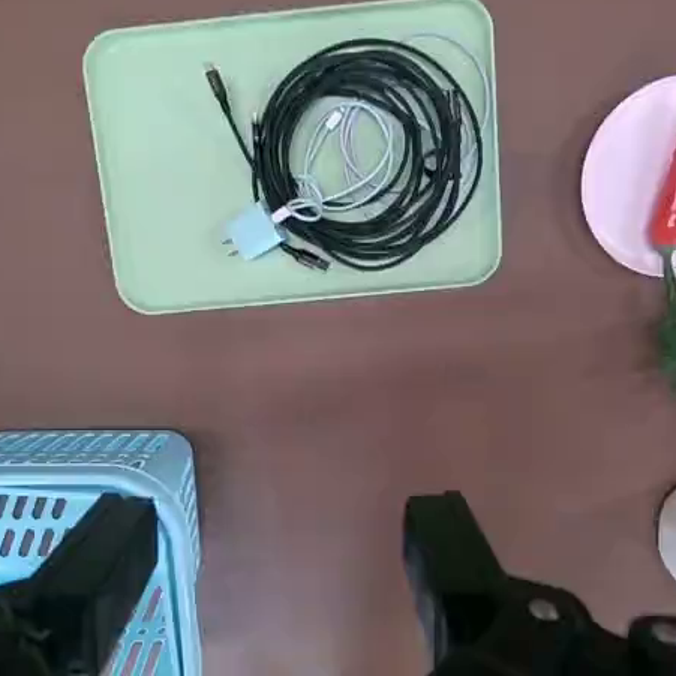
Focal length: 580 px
the green tray width across - 26.7 centimeters
the green tray distance from lens - 55.8 centimeters
object length the green tray - 38.0 centimeters
